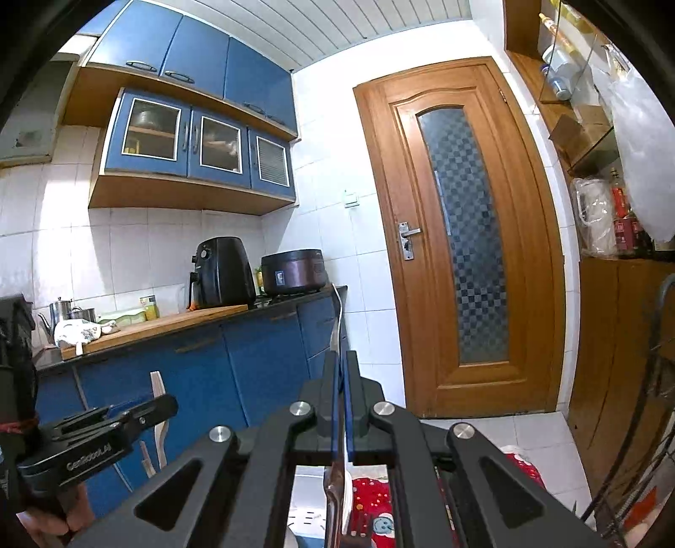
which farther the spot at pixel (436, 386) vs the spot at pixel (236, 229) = The spot at pixel (236, 229)
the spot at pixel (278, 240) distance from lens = 1.56 m
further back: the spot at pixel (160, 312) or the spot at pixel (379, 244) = The spot at pixel (379, 244)
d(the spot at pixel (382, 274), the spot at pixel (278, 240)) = 0.70 m
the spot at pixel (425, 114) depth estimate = 1.03 m
